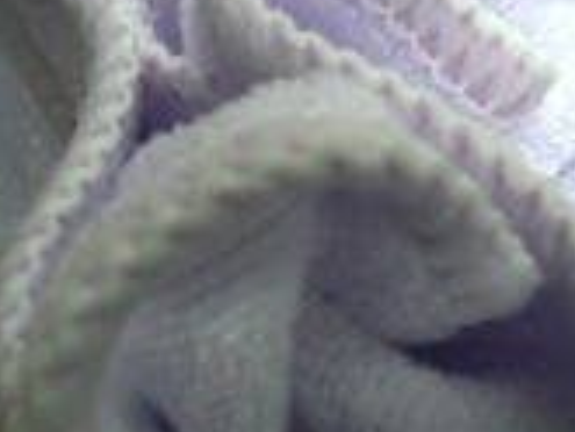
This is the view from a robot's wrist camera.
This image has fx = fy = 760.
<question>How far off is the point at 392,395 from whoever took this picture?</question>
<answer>6.6 centimeters.</answer>
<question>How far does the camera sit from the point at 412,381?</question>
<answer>6.6 centimeters.</answer>
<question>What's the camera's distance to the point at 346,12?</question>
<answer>7.3 centimeters.</answer>
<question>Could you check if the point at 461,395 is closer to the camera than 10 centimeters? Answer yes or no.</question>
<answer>Yes.</answer>
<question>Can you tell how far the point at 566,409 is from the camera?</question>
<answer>6.5 centimeters.</answer>
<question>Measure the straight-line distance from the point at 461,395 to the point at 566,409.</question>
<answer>0.9 centimeters.</answer>
